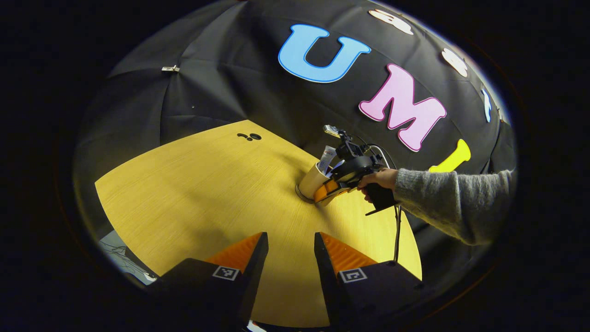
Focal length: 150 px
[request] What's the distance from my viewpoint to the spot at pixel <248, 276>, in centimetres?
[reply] 7.0 centimetres
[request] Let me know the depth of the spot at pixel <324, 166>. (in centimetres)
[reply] 41.4 centimetres
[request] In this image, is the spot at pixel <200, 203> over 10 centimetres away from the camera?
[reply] yes
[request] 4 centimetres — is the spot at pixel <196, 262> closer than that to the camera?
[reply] no
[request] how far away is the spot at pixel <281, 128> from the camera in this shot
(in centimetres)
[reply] 71.2 centimetres
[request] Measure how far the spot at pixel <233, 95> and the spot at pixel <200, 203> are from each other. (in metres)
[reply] 0.609 metres
